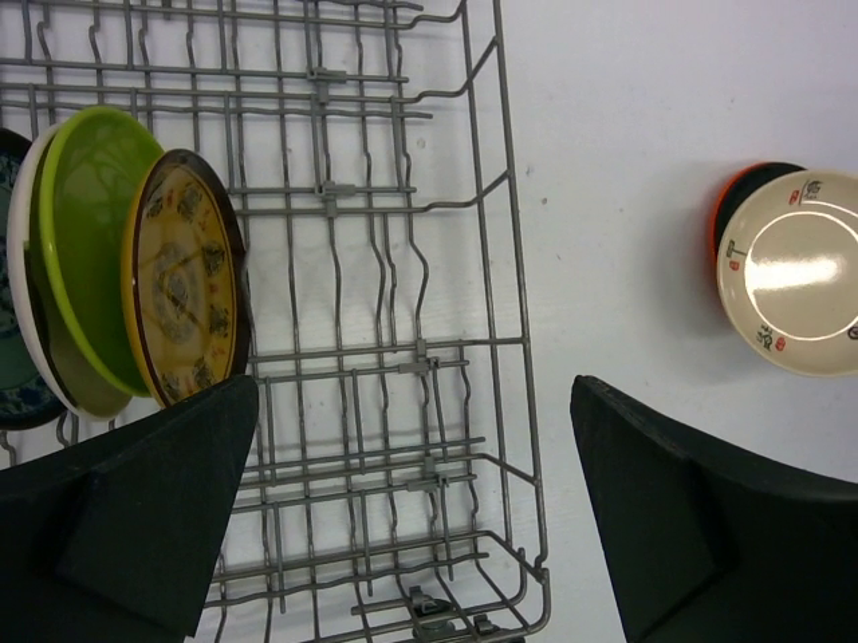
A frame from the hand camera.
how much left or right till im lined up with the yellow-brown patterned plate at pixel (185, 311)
Left by 13.1 centimeters.
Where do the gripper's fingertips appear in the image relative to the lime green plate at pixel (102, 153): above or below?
Below.
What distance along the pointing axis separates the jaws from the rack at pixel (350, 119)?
27.5 centimeters.
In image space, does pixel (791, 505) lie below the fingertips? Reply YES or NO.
YES.
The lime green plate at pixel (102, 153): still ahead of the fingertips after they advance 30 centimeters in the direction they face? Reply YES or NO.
NO.
